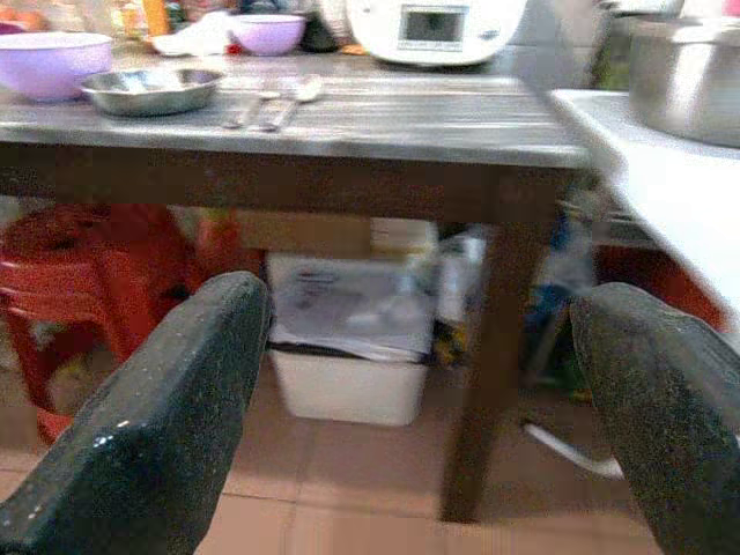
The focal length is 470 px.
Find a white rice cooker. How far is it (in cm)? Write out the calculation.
Pixel: (407, 31)
Endpoints: (354, 32), (513, 32)
Size in pixels = 513 − 354 = 159 px
Physical size ≈ 25.7 cm
Depth = focal length × physical size ÷ size in pixels = 470 × 25.7 ÷ 159 = 76.0 cm
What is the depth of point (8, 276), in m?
0.79
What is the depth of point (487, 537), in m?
0.85
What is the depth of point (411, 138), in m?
0.46
